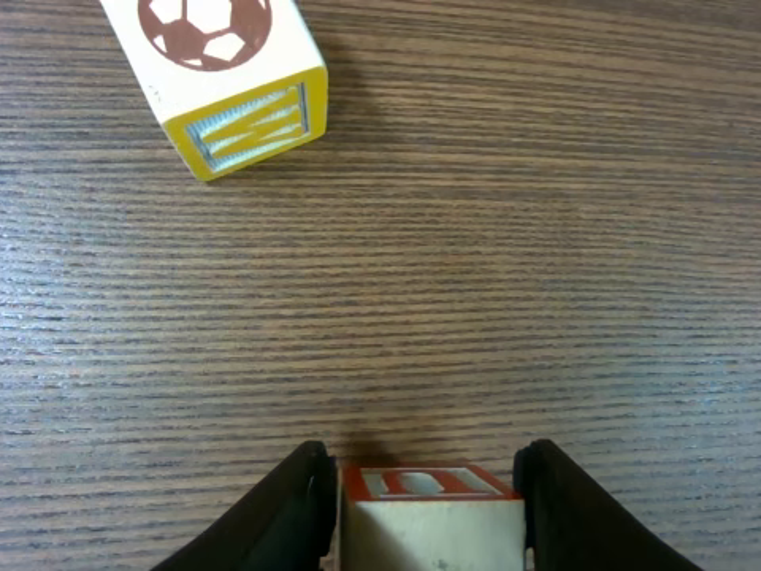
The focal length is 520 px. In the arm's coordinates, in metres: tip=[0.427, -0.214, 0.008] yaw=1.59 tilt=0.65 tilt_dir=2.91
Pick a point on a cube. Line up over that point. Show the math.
Cube: pixel (433, 517)
Where the gripper would land: (427, 469)
Gap right in the picture ≈ -0.002 m
Gap up in the picture ≈ -0.004 m
Picture right, in the arm's axes = (cos(yaw), sin(yaw)) = (cos(1.59), sin(1.59)) = (-0.019, 1.000)
Picture up, in the arm's axes = (-sin(yaw), cos(yaw)) = (-1.000, -0.019)
Move = gap right × picture right + gap up × picture up = -0.002 × (-0.019, 1.000) + (-0.004) × (-1.000, -0.019) = (0.004, -0.002) m
New position = tip + move = (0.427, -0.214) + (0.004, -0.002) = (0.431, -0.216) m
Length of the move = √(0.004² + (-0.002)²) = 0.004 m
Lined up already (within 0.02 m)? 0.004 < 0.02, so yes
